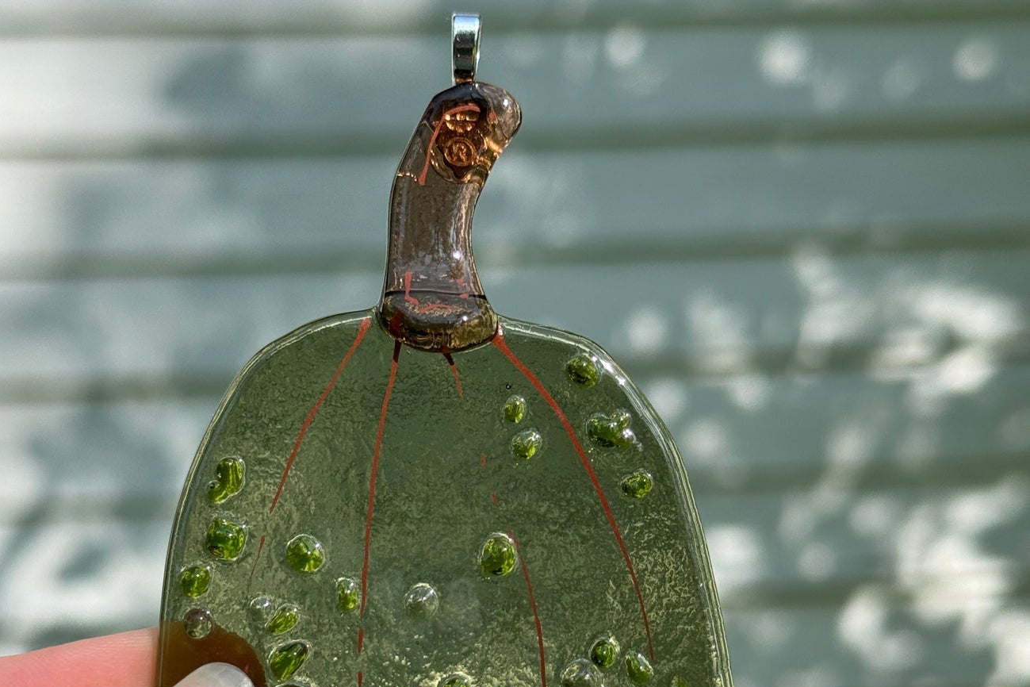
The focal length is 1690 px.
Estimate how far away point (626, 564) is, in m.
0.17
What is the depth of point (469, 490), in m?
0.17
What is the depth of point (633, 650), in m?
0.17
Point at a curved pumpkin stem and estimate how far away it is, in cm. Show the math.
Position in the image: (445, 220)
Edge pixels: (422, 349), (470, 80)
Apparent span = √((470 - 422)² + (349 - 80)²) = 273 px
True span ≈ 2.7 cm
Depth = focal length × true span / apparent span = 1690 × 2.7 / 273 = 16.7 cm
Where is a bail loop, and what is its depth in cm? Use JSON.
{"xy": [465, 45], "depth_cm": 16.7}
